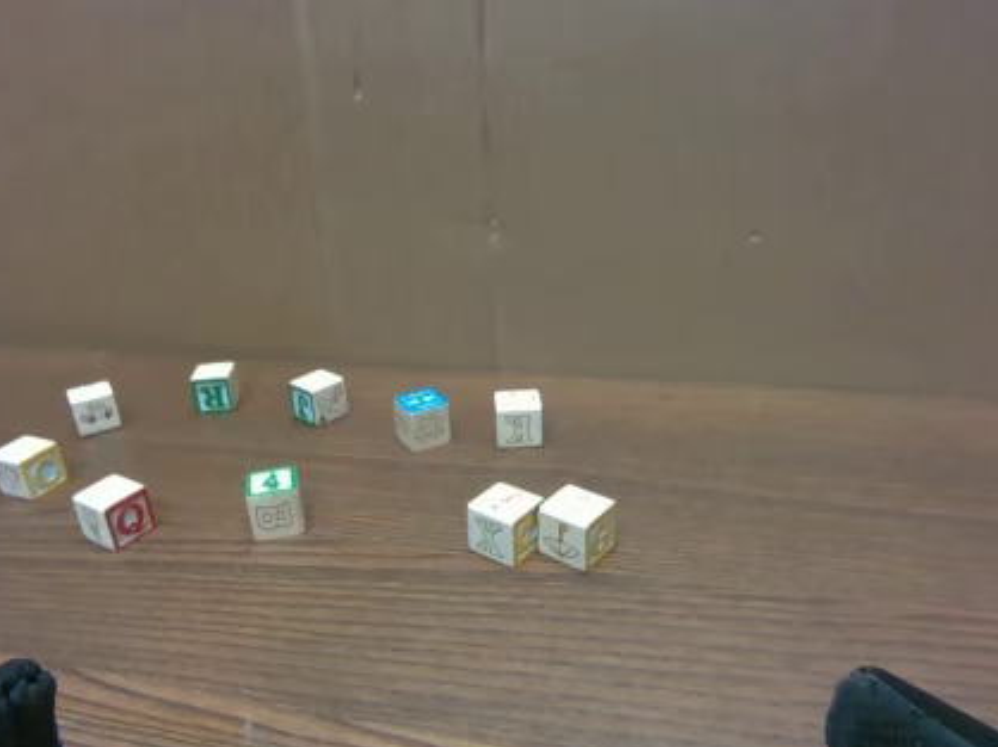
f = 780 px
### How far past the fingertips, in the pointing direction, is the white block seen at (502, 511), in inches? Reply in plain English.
The axial distance from the jaws to the white block seen at (502, 511) is 11.0 inches.

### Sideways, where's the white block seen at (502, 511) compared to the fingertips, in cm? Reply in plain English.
The lateral move that lines the hand up with the white block seen at (502, 511) is 2.0 centimetres to the right.

